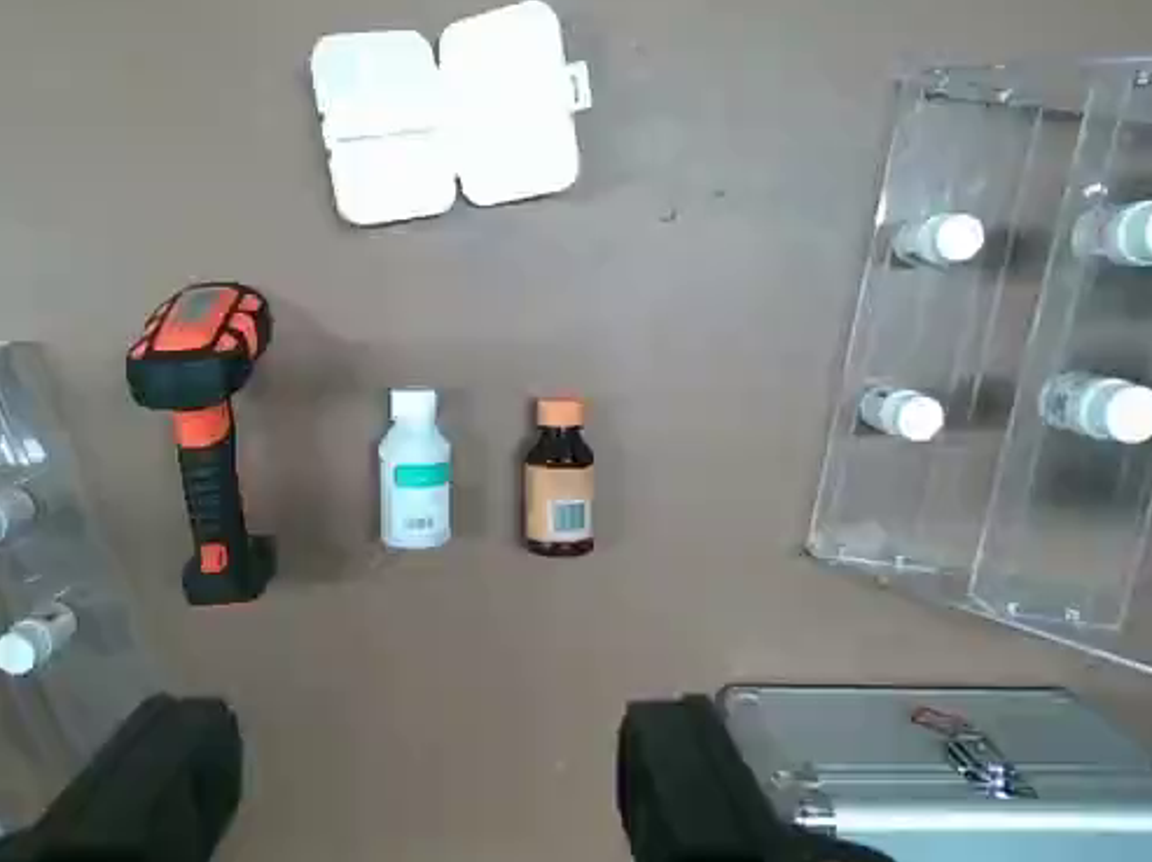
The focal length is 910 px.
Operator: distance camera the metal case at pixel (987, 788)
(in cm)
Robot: I'd say 49.9 centimetres.
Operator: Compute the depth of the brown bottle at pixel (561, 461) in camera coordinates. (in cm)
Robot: About 56.6 centimetres.
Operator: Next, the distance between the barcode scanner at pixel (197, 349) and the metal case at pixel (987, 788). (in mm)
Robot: They're about 504 millimetres apart.
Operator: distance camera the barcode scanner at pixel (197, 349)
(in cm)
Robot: I'd say 50.4 centimetres.
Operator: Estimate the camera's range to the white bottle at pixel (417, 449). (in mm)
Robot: Depth: 564 millimetres.
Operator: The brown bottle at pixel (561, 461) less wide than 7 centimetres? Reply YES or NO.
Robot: YES.
